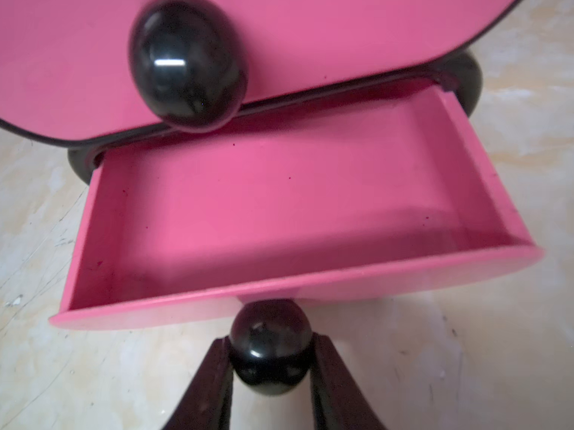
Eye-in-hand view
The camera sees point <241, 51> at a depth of 70 millimetres.
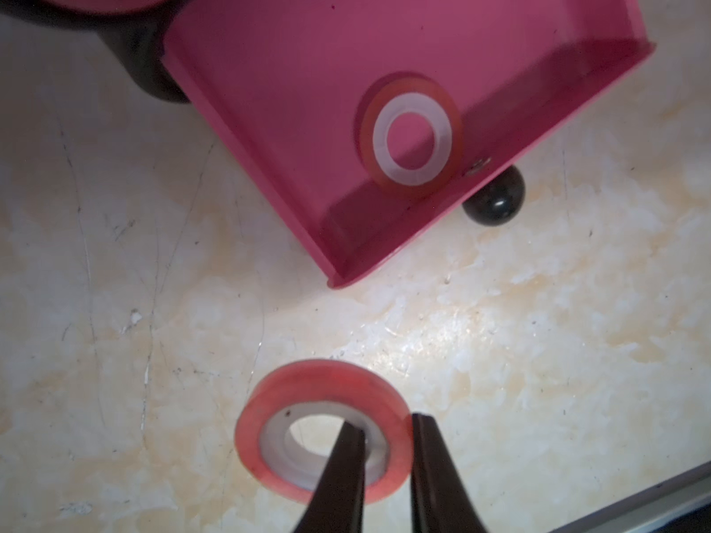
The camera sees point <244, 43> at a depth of 142 millimetres.
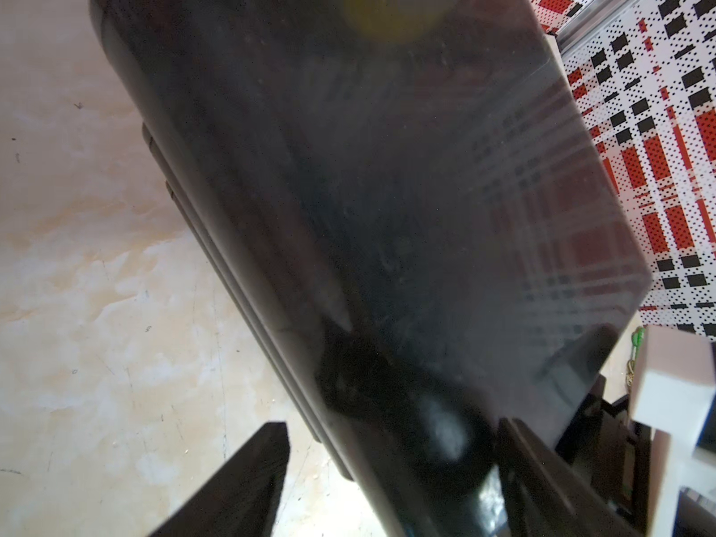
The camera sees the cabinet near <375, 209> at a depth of 96 millimetres.
